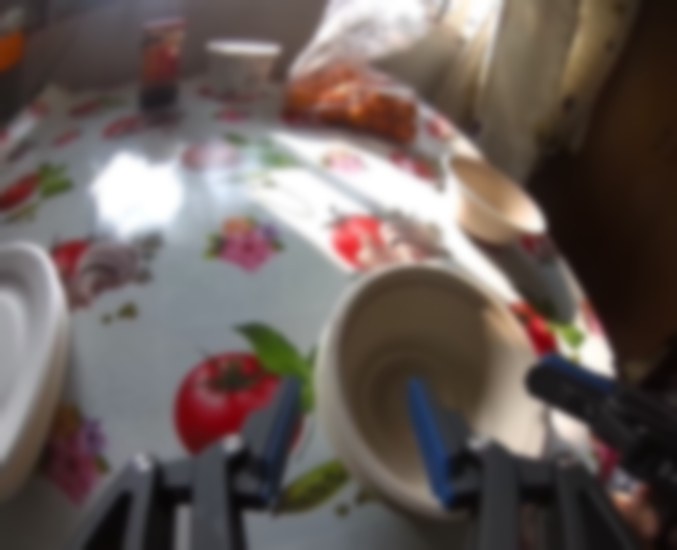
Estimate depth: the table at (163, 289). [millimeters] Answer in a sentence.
The image puts the table at (163, 289) at a depth of 178 millimeters.
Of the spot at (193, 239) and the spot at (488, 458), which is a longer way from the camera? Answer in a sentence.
Between the spot at (193, 239) and the spot at (488, 458), the object deeper in the scene is the spot at (193, 239).
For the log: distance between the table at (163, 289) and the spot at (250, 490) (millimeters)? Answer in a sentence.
The segment joining the table at (163, 289) and the spot at (250, 490) has a length of 157 millimeters.
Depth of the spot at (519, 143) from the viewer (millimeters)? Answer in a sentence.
The image puts the spot at (519, 143) at a depth of 514 millimeters.
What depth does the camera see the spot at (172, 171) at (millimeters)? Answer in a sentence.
The depth at the spot at (172, 171) is 258 millimeters.
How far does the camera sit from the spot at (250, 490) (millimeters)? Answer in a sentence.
The estimated depth of the spot at (250, 490) from the camera is 58 millimeters.
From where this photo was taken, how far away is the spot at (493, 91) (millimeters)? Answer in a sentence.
Measured from the camera, the spot at (493, 91) is 488 millimeters away.
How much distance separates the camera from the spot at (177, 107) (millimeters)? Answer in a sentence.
The range from the camera to the spot at (177, 107) is 363 millimeters.
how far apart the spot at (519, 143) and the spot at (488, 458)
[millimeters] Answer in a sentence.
The 3D distance between the spot at (519, 143) and the spot at (488, 458) comes to 643 millimeters.
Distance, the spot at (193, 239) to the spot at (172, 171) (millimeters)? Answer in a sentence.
The 3D distance between the spot at (193, 239) and the spot at (172, 171) comes to 104 millimeters.
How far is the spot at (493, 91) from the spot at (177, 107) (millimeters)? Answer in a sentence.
The spot at (177, 107) lies at a distance from the spot at (493, 91) of about 569 millimeters.
